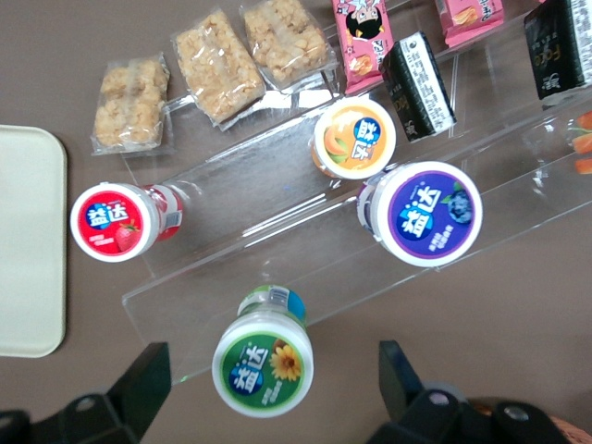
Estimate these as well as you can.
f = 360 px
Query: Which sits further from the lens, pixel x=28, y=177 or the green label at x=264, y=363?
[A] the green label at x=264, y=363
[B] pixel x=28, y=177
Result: B
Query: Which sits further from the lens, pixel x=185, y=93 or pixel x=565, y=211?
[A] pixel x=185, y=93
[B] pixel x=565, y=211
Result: A
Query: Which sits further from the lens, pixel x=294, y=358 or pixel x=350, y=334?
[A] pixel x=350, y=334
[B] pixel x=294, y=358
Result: A
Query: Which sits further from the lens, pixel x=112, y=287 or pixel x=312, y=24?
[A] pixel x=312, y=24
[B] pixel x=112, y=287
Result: B
